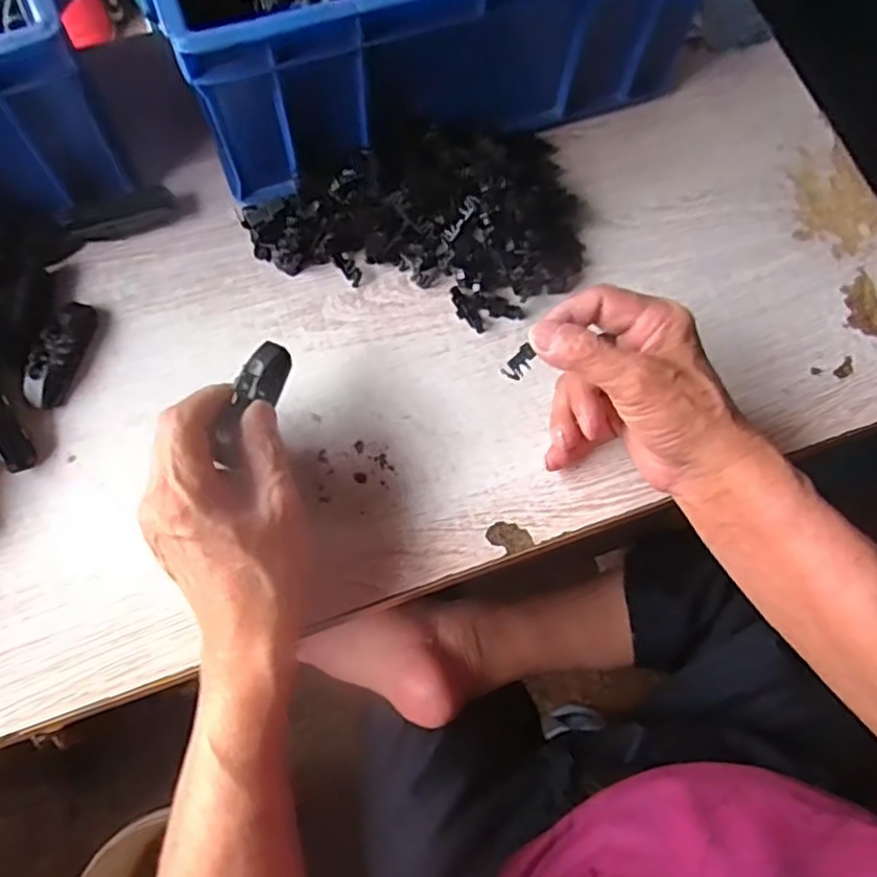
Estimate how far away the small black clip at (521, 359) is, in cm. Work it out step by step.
Edge pixels: (532, 345), (506, 377)
Real size ≈ 2.3 cm
Size in the image = √((532 − 506)² + (377 − 345)²) = 41 px
Focal length ≈ 690 px
Depth = focal length × real size ÷ size in the image = 690 × 2.3 ÷ 41 = 38.7 cm
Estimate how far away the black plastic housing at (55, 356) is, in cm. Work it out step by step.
Edge pixels: (82, 303), (35, 408)
Real size ≈ 7.1 cm
Size in the image = √((82 − 35)² + (408 − 303)²) = 115 px
Depth = focal length × real size ÷ size in the image = 690 × 7.1 ÷ 115 = 42.6 cm
